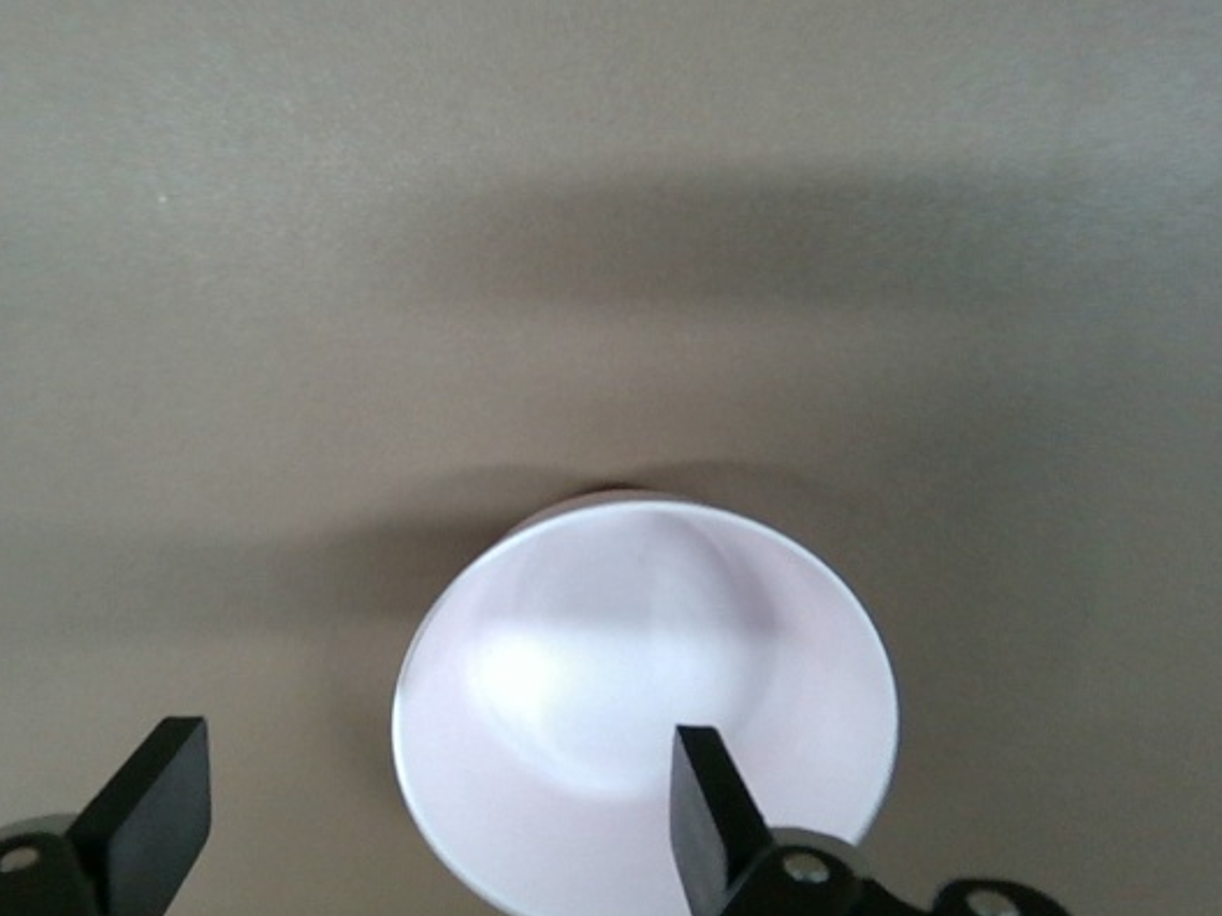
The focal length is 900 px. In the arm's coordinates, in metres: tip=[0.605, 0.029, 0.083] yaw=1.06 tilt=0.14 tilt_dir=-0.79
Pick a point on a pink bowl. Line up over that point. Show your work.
Pink bowl: at (645, 717)
Where the gripper would land: (468, 617)
Offset right in the picture ≈ 0.049 m
Offset up in the picture ≈ -0.034 m
Picture right, in the arm's axes = (cos(yaw), sin(yaw)) = (cos(1.06), sin(1.06)) = (0.489, 0.872)
Picture up, in the arm's axes = (-sin(yaw), cos(yaw)) = (-0.872, 0.489)
Move = offset right × picture right + offset up × picture up = 0.049 × (0.489, 0.872) + (-0.034) × (-0.872, 0.489) = (0.054, 0.026) m
New position = tip + move = (0.605, 0.029) + (0.054, 0.026) = (0.659, 0.055) m
Distance to move = √(0.054² + 0.026²) = 0.060 m
Lined up before moving (within 0.02 m)? 0.060 ≥ 0.02, so no
